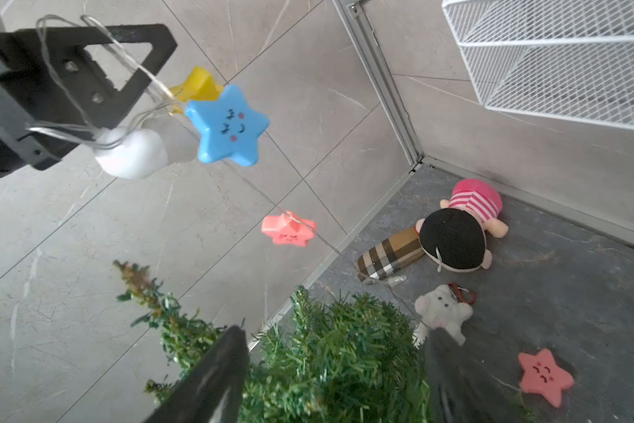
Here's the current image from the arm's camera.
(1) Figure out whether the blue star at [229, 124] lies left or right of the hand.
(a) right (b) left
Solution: b
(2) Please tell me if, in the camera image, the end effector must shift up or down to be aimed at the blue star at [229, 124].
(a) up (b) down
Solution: a
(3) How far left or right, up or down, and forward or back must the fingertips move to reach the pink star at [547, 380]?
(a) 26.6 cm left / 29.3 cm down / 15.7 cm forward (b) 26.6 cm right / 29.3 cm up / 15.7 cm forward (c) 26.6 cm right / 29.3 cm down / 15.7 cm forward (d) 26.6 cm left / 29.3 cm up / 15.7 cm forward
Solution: c
